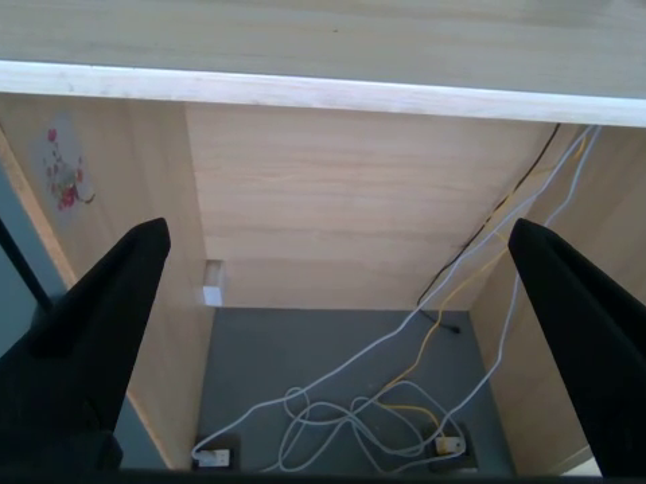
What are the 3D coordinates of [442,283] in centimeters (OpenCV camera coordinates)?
(31.9, 11.3, 120.3)

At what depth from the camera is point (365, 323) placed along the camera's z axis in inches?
48.77

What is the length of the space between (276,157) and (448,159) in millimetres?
349

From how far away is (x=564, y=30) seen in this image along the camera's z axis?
341 mm

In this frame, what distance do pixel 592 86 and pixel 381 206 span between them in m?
0.717

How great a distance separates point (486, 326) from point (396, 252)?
0.328 metres

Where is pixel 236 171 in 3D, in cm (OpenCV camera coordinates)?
(-17.7, -14.2, 90.8)

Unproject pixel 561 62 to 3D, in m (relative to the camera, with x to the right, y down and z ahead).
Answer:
(0.161, -0.121, 0.307)

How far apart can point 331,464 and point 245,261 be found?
0.522 m

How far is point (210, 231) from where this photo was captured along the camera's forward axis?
3.383ft

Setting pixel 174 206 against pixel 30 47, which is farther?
pixel 174 206

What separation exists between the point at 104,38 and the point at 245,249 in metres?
0.825

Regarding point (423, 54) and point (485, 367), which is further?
point (485, 367)

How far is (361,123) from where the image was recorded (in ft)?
2.780

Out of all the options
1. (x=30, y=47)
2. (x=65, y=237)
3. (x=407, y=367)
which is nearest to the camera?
(x=30, y=47)

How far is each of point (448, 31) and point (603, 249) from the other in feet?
2.178

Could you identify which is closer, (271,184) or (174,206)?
(174,206)

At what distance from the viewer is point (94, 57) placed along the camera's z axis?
25.7 cm

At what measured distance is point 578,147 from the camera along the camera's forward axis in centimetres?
85.1

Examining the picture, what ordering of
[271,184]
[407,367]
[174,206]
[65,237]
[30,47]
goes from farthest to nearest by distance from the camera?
[407,367] > [271,184] > [174,206] > [65,237] > [30,47]

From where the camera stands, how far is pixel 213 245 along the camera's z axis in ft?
3.487

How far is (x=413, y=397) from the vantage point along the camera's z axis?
1129 millimetres

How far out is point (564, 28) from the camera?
0.341m
